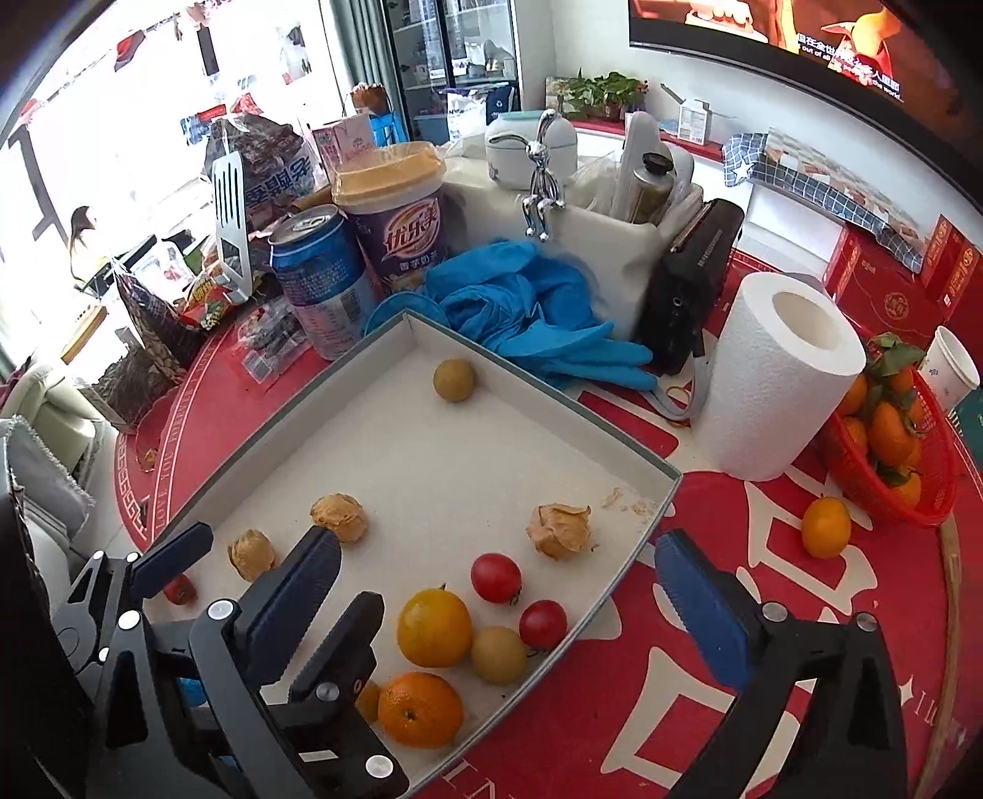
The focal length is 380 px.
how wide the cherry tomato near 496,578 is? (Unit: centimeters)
approx. 2.3 centimeters

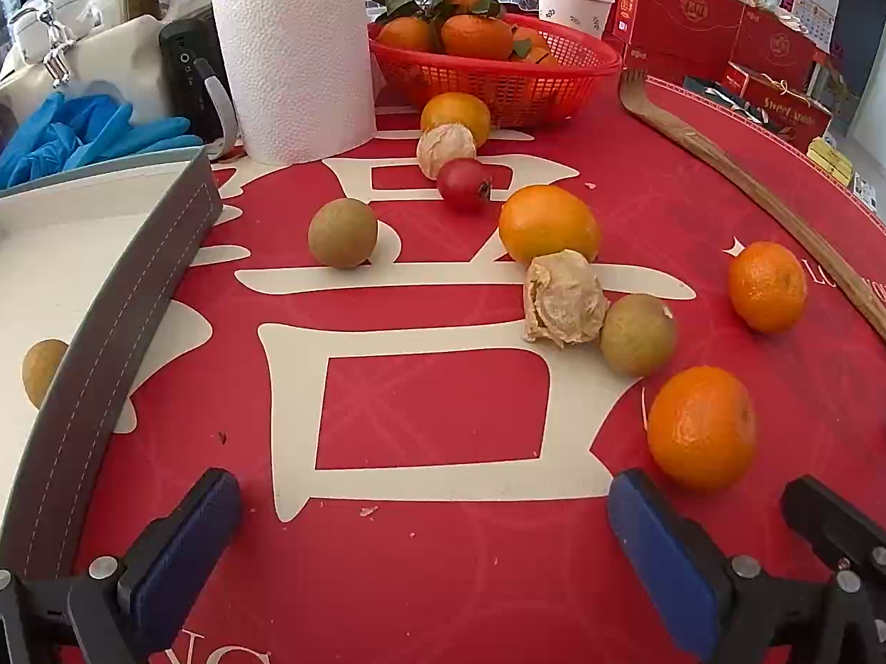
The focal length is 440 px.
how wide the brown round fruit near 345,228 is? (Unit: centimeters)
approx. 2.5 centimeters

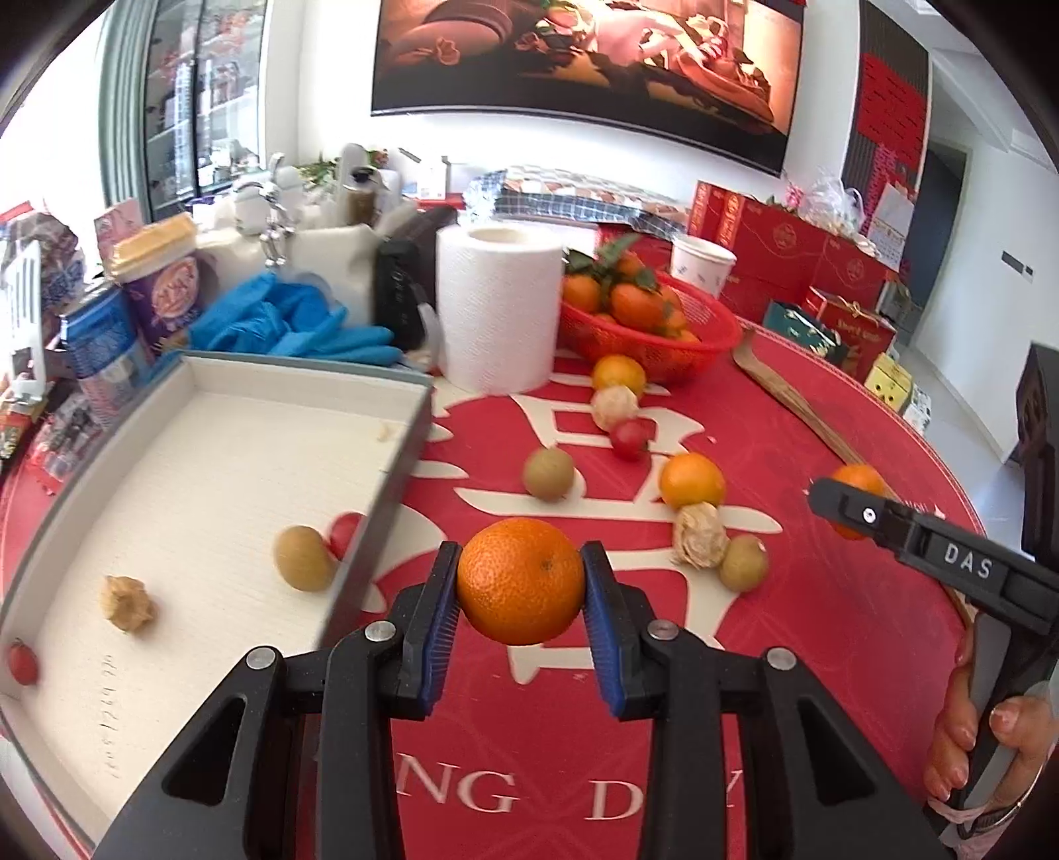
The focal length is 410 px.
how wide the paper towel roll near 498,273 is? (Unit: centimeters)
approx. 7.5 centimeters

